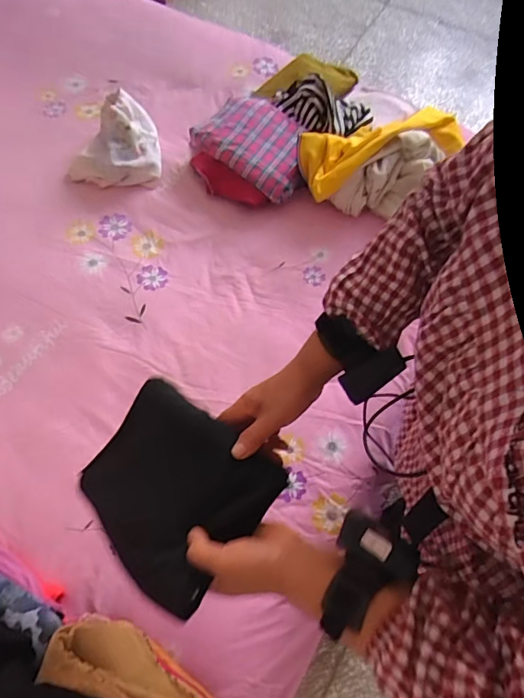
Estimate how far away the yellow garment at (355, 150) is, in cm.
97.6
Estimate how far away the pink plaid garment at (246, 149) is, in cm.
101.8
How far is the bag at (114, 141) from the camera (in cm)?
102.5
